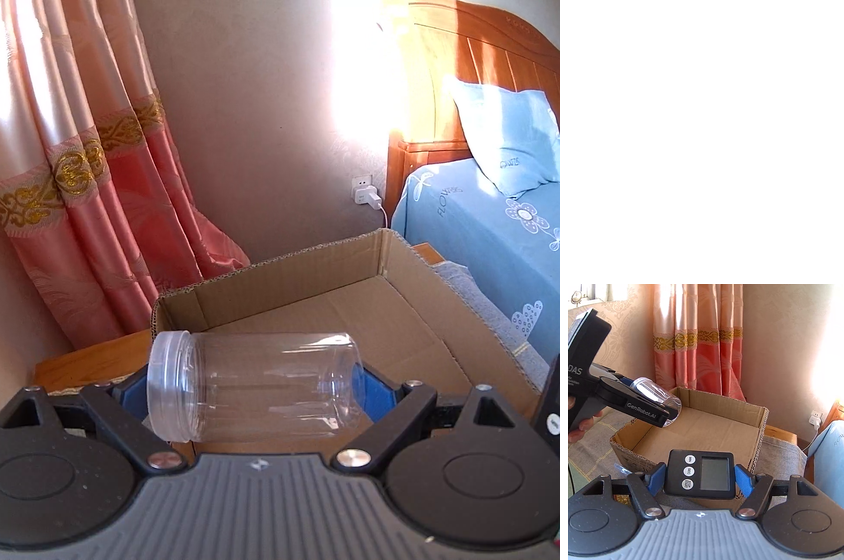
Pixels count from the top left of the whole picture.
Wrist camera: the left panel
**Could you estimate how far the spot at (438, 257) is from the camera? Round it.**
approximately 40 cm

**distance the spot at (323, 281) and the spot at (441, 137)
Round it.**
approximately 84 cm

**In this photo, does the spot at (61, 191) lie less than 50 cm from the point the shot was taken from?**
yes

